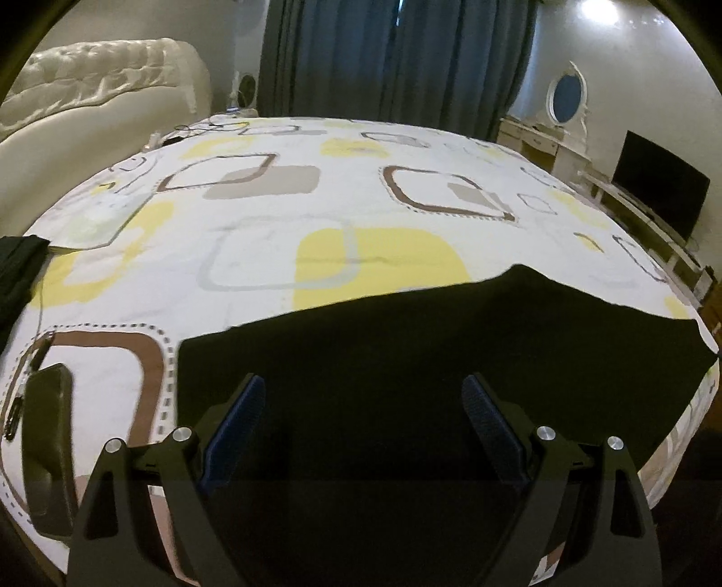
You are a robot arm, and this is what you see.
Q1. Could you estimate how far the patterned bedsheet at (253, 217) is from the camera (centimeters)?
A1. 33.8

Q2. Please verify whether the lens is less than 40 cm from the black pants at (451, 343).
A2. yep

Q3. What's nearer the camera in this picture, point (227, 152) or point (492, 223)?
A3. point (492, 223)

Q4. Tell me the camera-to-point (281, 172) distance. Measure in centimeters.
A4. 48.2

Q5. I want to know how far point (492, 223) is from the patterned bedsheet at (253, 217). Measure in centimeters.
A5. 37.1

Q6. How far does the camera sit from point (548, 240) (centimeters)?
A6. 41.4

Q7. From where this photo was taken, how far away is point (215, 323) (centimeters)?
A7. 19.9

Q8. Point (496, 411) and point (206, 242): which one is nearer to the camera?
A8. point (496, 411)

